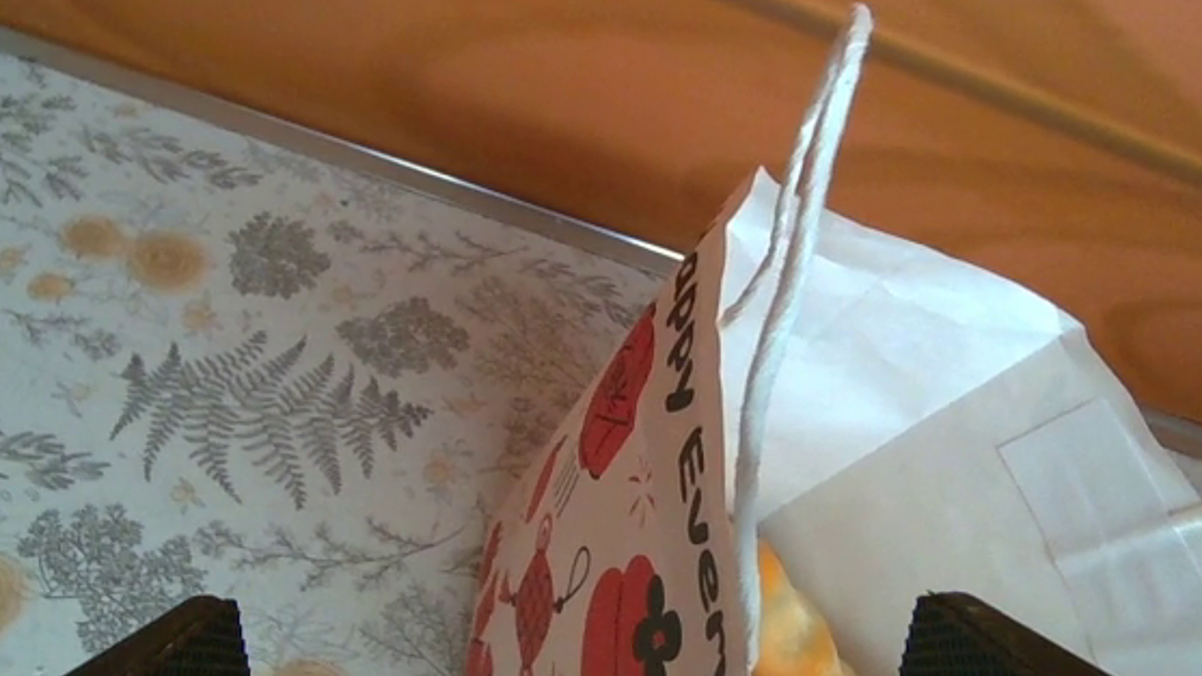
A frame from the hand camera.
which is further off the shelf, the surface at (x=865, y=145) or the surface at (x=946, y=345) surface at (x=946, y=345)
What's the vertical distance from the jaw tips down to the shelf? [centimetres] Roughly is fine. 31
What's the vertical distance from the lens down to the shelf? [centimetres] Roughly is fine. 40
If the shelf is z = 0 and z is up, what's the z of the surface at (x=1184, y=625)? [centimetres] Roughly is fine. 23
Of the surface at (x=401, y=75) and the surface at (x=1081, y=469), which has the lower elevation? surface at (x=401, y=75)
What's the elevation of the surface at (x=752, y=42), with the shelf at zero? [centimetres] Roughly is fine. 15
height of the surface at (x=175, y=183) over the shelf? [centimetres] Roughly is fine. 0
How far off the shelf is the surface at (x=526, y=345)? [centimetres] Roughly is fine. 0
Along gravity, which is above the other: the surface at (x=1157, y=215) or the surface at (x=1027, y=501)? surface at (x=1027, y=501)
